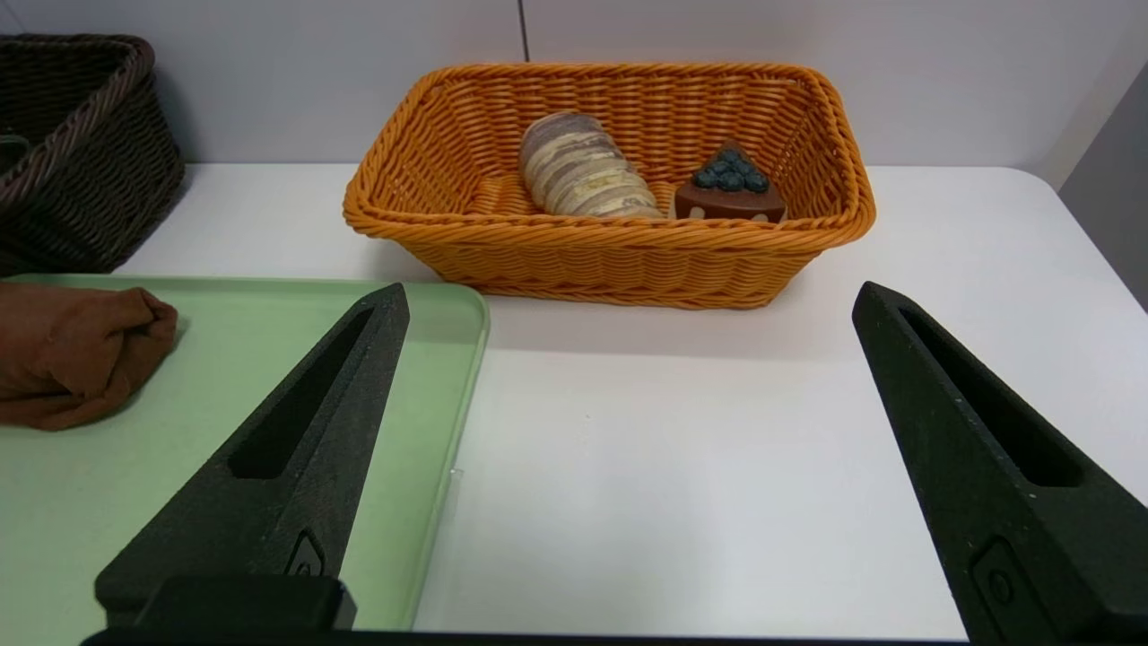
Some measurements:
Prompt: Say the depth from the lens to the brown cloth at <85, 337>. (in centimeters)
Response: 32.5 cm from the camera.

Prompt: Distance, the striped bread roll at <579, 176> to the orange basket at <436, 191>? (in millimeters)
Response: 109 mm or so.

